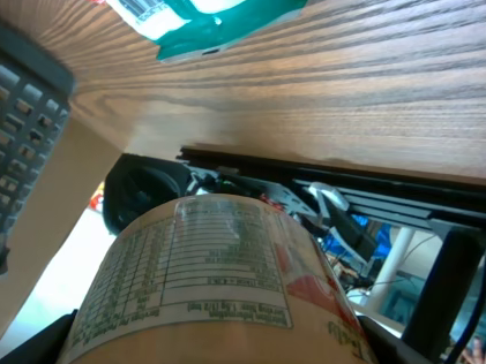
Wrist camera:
What's the planar correction from the current tool axis to the package at [193, 20]?
Answer:
Left by 14 mm, up by 74 mm
Tell me how much farther the gripper must advance to line up with the package at [193, 20].
Answer:
154 mm
